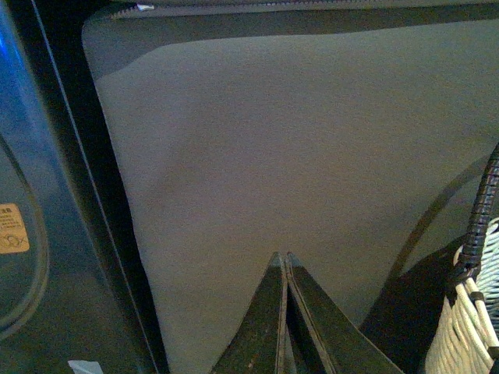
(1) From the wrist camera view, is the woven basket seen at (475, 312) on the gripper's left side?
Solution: no
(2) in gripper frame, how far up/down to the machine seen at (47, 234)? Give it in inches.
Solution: It's 4.6 in down in the gripper's frame.
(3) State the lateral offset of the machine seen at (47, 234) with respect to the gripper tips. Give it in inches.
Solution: About 8.1 in left, I think.
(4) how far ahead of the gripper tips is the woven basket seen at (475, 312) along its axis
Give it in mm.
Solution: Roughly 45 mm ahead of the tips.
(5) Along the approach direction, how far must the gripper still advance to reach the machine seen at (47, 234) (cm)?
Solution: 16.1 cm forward.
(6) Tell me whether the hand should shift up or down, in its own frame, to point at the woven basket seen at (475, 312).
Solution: Move the gripper down.
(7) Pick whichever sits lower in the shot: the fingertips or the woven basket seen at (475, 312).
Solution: In the shot, the woven basket seen at (475, 312) appears lower than the fingertips.
